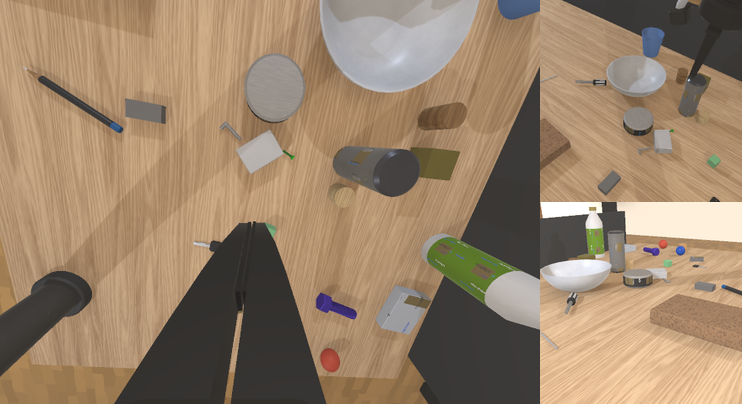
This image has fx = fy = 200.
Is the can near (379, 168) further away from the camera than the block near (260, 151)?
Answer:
No
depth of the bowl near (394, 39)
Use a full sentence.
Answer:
The bowl near (394, 39) sits 29.6 centimetres from the camera.
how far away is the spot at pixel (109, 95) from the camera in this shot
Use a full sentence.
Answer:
The z-distance from the camera to the spot at pixel (109, 95) is 29.8 centimetres.
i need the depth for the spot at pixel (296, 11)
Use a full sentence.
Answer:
Measured from the camera, the spot at pixel (296, 11) is 28.3 centimetres away.
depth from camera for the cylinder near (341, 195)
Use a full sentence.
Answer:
The range from the camera to the cylinder near (341, 195) is 33.0 centimetres.
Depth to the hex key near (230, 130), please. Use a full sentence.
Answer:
Relative to the camera, the hex key near (230, 130) sits at a depth of 31.7 centimetres.
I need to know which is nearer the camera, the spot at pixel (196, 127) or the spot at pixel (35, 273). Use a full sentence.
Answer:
Of the spot at pixel (196, 127) and the spot at pixel (35, 273), the one in front from the camera's view is the spot at pixel (196, 127).
